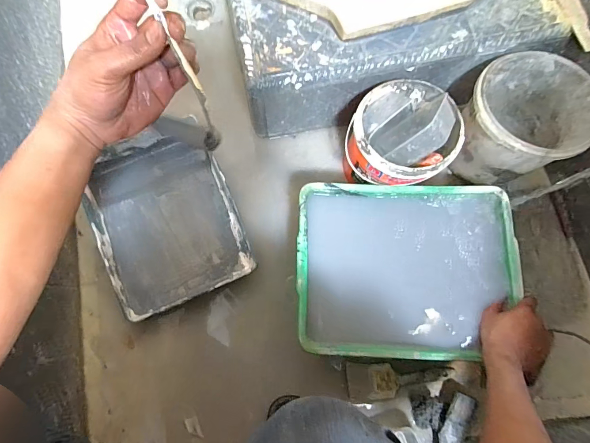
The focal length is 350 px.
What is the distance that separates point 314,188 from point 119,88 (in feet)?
1.366

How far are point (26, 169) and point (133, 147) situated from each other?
491 millimetres

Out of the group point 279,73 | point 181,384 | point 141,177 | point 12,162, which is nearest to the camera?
point 12,162

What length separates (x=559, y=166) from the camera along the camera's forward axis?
0.771 m

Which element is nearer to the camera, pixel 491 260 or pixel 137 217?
pixel 491 260

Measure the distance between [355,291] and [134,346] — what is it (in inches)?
18.29

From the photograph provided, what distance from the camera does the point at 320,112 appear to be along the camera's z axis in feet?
2.457

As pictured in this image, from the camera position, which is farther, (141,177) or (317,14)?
(141,177)

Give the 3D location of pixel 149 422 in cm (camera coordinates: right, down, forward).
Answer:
(-28.9, 39.6, 66.7)

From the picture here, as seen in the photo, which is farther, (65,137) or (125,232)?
(125,232)

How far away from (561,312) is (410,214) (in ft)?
1.268

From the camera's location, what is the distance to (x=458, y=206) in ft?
2.201

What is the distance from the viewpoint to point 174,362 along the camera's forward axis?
0.706m

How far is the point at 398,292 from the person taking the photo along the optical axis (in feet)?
2.147

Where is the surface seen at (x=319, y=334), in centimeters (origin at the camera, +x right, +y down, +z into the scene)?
(4.3, 21.2, 65.8)

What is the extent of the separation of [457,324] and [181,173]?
24.89 inches

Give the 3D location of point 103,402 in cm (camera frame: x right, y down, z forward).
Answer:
(-37.7, 35.4, 65.5)

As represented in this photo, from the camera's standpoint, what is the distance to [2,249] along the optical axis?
0.886ft

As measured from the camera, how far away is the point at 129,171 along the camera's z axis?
77.7cm

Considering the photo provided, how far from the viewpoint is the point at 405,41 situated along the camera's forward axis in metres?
0.650

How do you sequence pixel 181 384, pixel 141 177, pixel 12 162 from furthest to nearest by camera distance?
pixel 141 177
pixel 181 384
pixel 12 162

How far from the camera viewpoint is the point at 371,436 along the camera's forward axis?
260 mm

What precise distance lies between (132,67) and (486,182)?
70.3 cm
